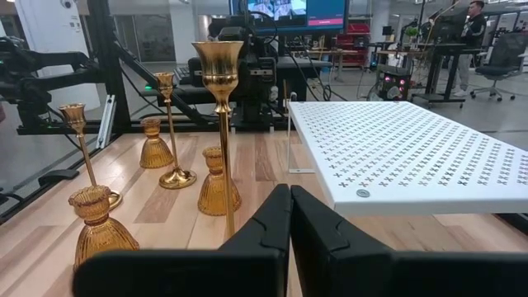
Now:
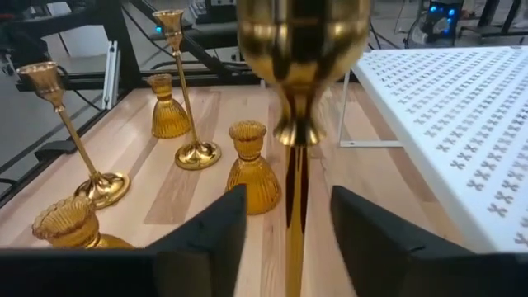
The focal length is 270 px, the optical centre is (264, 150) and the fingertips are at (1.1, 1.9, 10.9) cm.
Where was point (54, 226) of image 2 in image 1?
[81, 201]
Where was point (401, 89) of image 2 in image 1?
[317, 129]
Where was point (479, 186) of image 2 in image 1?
[339, 175]
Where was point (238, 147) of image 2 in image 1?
[208, 163]
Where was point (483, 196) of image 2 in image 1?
[339, 179]
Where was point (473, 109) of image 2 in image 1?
[358, 140]
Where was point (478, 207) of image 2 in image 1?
[333, 183]
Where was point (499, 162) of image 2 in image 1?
[357, 165]
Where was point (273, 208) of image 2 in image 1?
[234, 211]
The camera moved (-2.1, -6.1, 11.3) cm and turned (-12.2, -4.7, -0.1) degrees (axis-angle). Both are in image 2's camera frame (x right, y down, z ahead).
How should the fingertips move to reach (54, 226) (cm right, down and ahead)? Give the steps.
Same point in image 1: (81, 201)
Lens distortion: small
Corrected for the turn = (81, 201) rotated by (12.2, 4.7, 0.1) degrees = (114, 142)
Parallax in y = 142 - 226 = -84 px
Pixels from centre = 142 - 150 = -8 px
Depth = (focal length * move down - pixels from centre * move ahead) / parallax = (270 * (-6.1) - (-8) * 11.3) / (-84) = (-1647 - (-90.4)) / (-84) = -1556.6 / (-84) = 18.5 cm
Right of the camera ~ -14.6 cm
Down from the camera ~ 5.3 cm
From the fingertips = (right, down, depth) - fingertips = (-14.6, 5.3, 18.5) - (1.1, 1.9, 10.9) = (-15.7, 3.4, 7.6) cm
Between the fingers? no
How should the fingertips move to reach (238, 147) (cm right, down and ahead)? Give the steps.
Same point in image 1: (208, 163)
Lens distortion: small
Corrected for the turn = (208, 163) rotated by (12.2, 4.7, 0.1) degrees = (230, 105)
Parallax in y = 105 - 147 = -42 px
Pixels from centre = 105 - 150 = -45 px
Depth = (focal length * move down - pixels from centre * move ahead) / parallax = (270 * (-6.1) - (-45) * 11.3) / (-42) = (-1647 - (-508.5)) / (-42) = -1138.5 / (-42) = 27.1 cm
Right of the camera = (x - centre x) * depth / focal length = (238 - 264) * 27.1 / 270 = -2.6 cm
Down from the camera = (y - centre y) * depth / focal length = (147 - 150) * 27.1 / 270 = -0.3 cm
From the fingertips = (right, down, depth) - fingertips = (-2.6, -0.3, 27.1) - (1.1, 1.9, 10.9) = (-3.7, -2.2, 16.2) cm
Between the fingers? no
